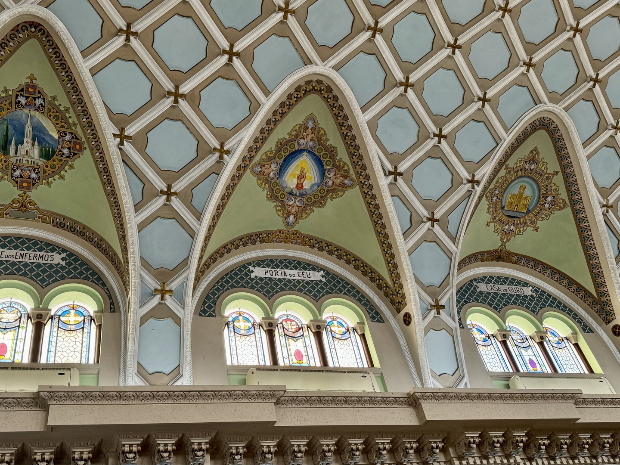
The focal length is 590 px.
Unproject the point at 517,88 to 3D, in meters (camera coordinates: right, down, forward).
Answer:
(3.77, -2.63, 11.05)

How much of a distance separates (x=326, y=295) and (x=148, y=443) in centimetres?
452

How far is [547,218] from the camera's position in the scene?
12.5 metres

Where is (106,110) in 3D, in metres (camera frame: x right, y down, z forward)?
(-3.12, -1.87, 8.93)

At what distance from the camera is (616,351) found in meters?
11.9

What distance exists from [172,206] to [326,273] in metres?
3.28

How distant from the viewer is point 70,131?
29.7ft

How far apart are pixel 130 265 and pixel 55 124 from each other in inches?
96.3

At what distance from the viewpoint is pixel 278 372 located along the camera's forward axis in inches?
351

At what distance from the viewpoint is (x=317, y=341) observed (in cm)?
1001

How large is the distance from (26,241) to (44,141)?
176cm

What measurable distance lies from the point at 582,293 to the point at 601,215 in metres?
1.67

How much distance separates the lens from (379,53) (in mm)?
9993

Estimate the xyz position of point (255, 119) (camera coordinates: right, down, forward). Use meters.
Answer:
(-0.89, -1.86, 9.70)

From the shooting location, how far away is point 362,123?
10229 millimetres

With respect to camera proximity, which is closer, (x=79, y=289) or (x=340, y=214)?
(x=79, y=289)

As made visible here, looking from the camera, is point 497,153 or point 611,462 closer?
point 611,462

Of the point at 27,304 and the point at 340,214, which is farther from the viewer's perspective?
the point at 340,214

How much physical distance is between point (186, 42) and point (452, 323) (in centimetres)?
653

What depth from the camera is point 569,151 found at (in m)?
11.9

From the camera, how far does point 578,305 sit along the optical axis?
41.5ft
